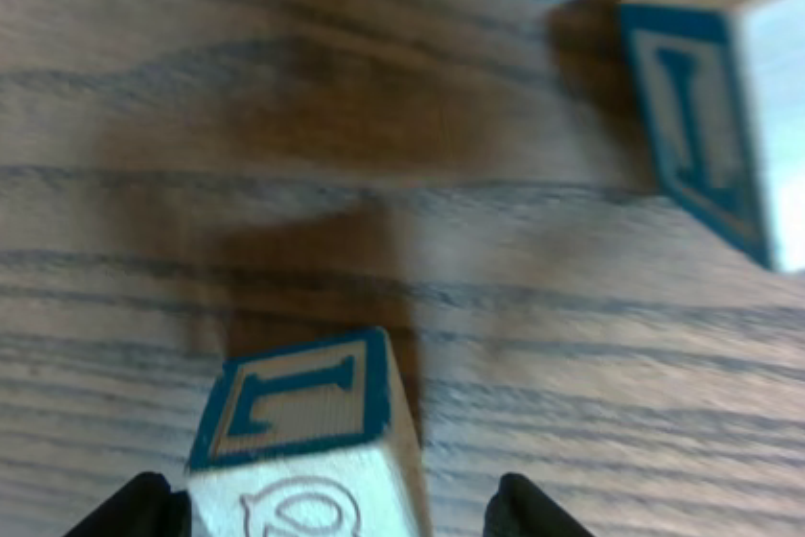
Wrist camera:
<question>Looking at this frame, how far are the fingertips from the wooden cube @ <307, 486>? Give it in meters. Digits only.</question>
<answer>0.013</answer>
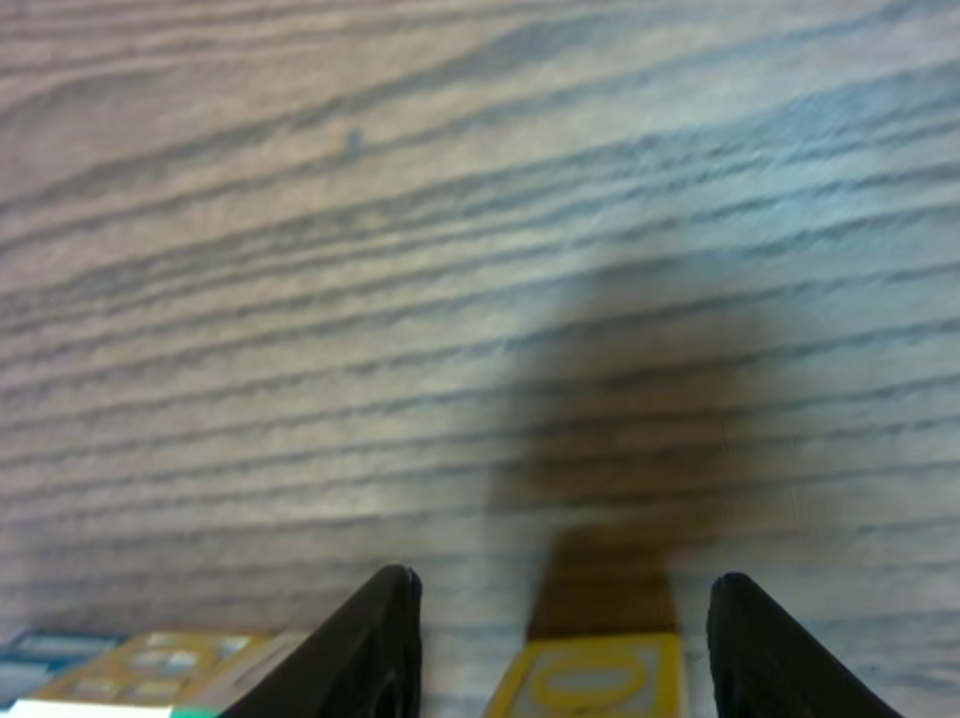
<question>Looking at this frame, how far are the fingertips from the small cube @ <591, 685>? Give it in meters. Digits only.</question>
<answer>0.020</answer>
